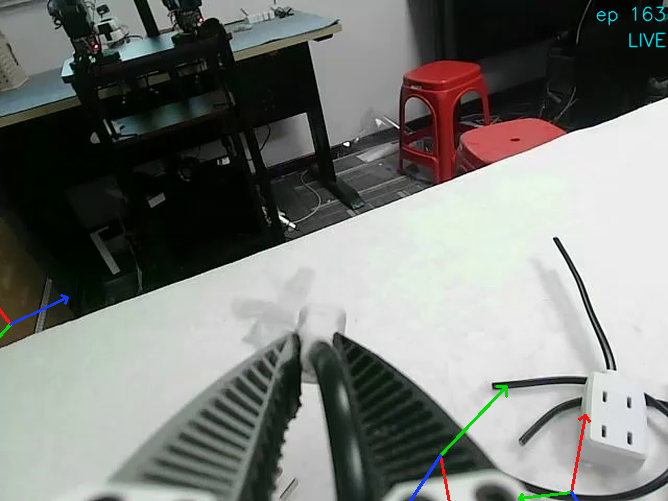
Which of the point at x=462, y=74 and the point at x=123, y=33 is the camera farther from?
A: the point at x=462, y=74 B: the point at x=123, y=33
A
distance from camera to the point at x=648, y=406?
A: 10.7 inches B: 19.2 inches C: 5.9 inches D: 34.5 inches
A
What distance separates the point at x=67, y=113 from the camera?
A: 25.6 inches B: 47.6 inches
B
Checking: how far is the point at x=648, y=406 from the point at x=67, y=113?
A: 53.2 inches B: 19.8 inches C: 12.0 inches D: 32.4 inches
A
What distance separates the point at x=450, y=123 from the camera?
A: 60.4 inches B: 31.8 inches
A
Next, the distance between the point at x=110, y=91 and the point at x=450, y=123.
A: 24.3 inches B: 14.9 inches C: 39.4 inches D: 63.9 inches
C
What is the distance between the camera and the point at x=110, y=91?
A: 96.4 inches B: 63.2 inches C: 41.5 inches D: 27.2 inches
C
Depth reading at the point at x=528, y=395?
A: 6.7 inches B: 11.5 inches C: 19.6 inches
B
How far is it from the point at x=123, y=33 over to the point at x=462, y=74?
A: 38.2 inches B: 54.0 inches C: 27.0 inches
A
